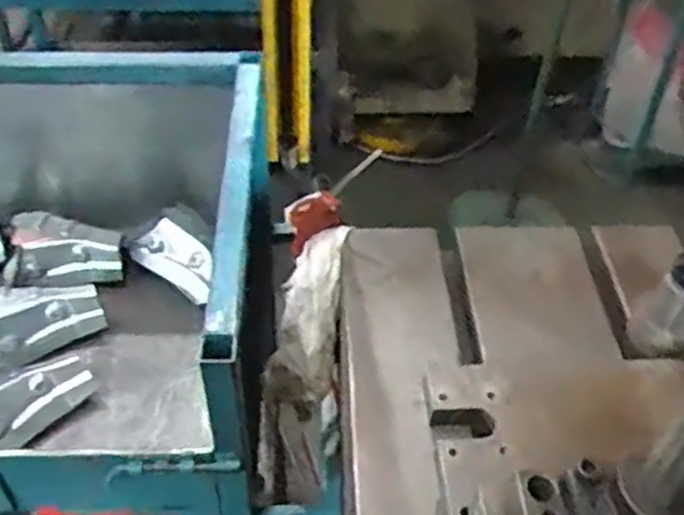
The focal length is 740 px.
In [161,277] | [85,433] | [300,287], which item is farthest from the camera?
[161,277]

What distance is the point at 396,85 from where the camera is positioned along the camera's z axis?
8.434ft

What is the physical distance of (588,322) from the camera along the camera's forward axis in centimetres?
84.1

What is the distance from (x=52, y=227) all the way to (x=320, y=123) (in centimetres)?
145.6

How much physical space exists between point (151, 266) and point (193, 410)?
0.272 metres

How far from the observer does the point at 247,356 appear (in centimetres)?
140.8

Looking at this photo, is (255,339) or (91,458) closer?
(91,458)

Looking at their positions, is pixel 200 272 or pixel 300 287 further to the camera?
pixel 200 272

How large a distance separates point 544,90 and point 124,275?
1948 mm

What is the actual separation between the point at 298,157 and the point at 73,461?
470mm

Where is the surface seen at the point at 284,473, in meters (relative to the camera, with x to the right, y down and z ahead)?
(-0.133, 0.500, 1.721)

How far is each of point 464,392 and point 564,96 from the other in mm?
2344

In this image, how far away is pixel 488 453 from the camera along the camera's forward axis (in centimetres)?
65.8

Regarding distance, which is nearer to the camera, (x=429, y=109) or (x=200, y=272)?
(x=200, y=272)

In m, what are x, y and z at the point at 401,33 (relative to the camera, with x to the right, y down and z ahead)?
(0.189, -0.715, 2.367)

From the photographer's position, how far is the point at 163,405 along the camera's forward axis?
4.058ft

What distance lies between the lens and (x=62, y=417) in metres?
1.182

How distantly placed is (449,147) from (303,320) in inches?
84.22

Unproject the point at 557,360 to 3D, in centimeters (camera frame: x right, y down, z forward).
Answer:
(24.6, 11.8, 85.0)

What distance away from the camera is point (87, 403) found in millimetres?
1200

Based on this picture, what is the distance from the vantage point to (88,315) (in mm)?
1263

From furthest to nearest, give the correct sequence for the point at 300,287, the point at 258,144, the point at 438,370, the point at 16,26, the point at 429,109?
1. the point at 429,109
2. the point at 16,26
3. the point at 258,144
4. the point at 300,287
5. the point at 438,370

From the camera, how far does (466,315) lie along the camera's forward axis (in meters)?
0.851
